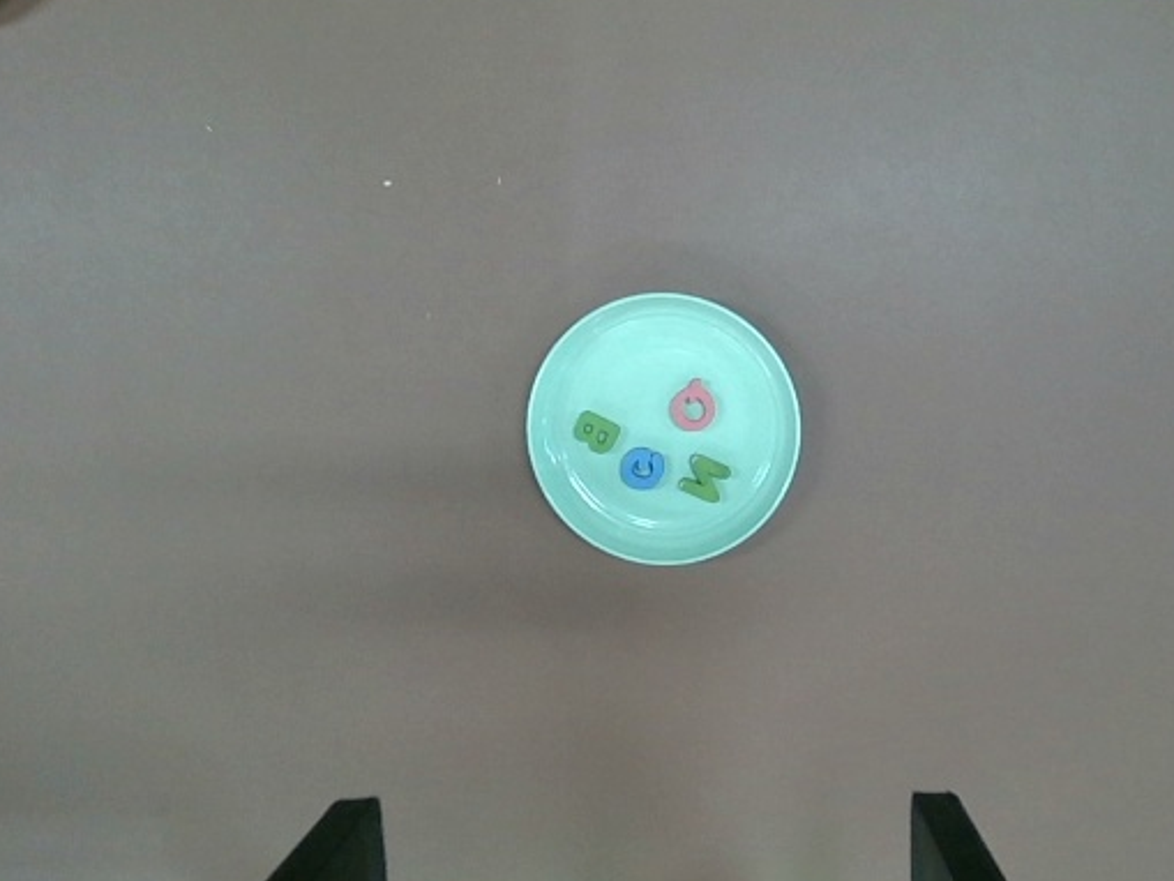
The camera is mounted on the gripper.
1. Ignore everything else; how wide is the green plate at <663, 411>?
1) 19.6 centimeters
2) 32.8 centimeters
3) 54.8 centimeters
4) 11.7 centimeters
1) 19.6 centimeters
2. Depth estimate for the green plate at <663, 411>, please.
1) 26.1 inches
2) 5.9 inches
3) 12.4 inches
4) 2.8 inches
1) 26.1 inches
